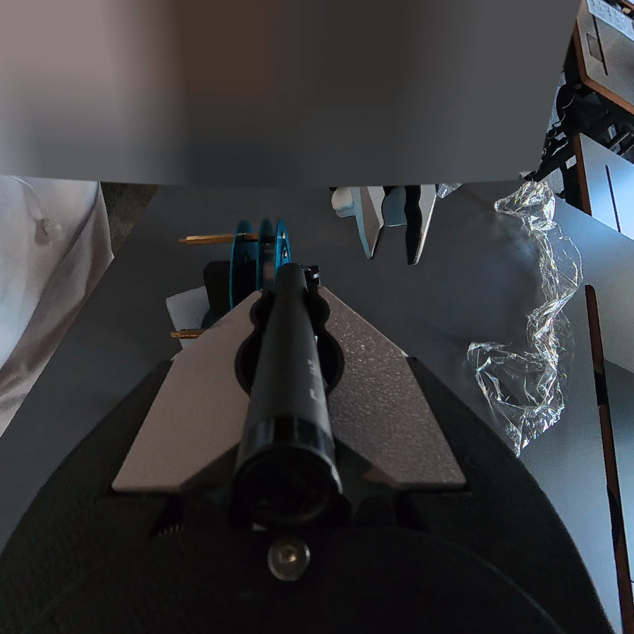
The blue discs seen at (x=262, y=249) have a depth from the camera of 8.8 inches.
The distance from the camera to the surface at (x=456, y=437) is 2.9 inches.
The direct distance between the surface at (x=45, y=301) and the surface at (x=613, y=12) works out to 152.8 inches.
The nearer to the camera, of the surface at (x=523, y=433) and the black screwdriver seen at (x=291, y=358), is the black screwdriver seen at (x=291, y=358).
Out of the surface at (x=597, y=103) and the surface at (x=613, y=12), the one further from the camera is the surface at (x=613, y=12).
The depth at the surface at (x=166, y=475) is 2.5 inches.
From the viewpoint of this photo, the surface at (x=45, y=301) is 10.5 inches away.
